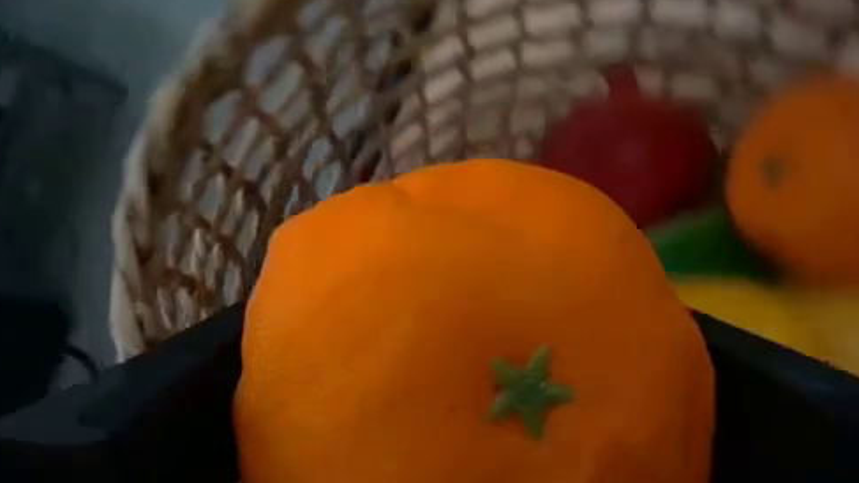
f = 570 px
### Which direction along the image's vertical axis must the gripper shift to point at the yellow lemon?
Down

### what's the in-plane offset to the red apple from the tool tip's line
84 millimeters to the right; 1 millimeter up

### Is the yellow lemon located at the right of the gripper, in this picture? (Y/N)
Y

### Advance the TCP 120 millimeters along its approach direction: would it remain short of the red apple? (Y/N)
Y

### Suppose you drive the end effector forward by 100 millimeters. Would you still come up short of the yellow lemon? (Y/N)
N

